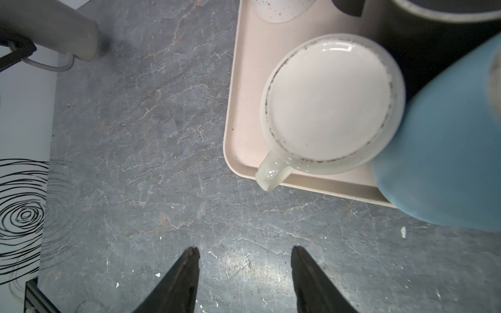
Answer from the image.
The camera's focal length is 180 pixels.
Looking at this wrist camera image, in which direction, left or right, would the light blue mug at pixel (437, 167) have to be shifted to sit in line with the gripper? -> Left
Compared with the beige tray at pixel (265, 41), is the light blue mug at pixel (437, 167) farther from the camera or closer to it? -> Closer
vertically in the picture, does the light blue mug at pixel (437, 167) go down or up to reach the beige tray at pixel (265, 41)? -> Up
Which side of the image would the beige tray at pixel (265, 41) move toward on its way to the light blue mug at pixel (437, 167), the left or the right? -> Right
